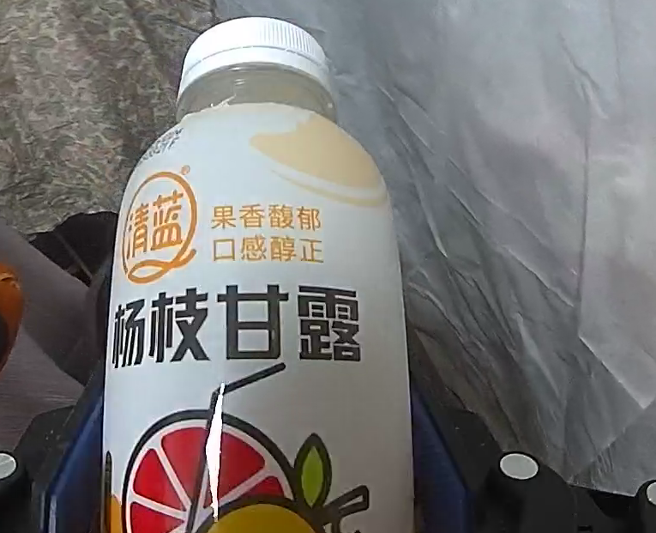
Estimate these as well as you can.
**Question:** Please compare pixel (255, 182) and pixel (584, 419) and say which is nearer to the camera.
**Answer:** pixel (255, 182)

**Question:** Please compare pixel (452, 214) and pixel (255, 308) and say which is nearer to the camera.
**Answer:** pixel (255, 308)

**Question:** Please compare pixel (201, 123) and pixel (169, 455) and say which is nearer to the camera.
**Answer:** pixel (169, 455)

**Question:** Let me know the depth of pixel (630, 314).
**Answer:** 22.6cm

